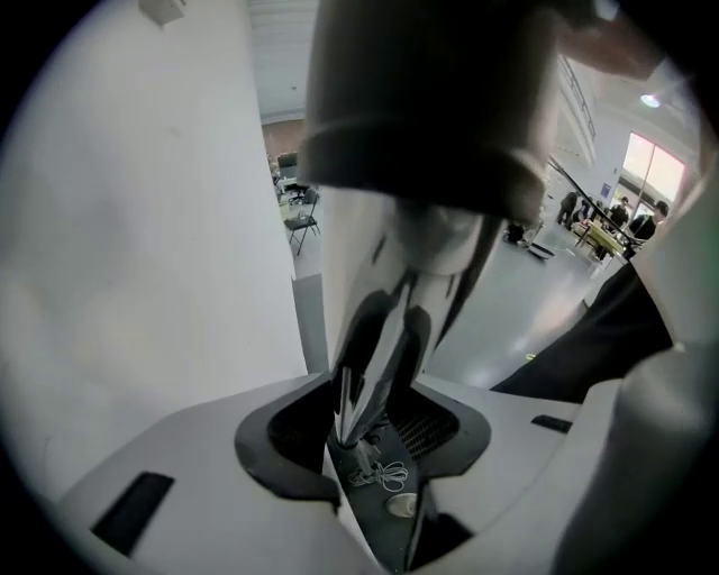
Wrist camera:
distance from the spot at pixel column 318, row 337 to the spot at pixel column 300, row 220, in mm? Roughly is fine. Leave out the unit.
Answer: 1672
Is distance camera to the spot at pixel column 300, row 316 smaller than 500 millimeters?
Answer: No
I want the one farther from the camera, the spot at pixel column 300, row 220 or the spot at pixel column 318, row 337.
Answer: spot at pixel column 300, row 220
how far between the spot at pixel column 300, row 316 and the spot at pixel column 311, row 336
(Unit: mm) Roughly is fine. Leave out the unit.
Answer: 195
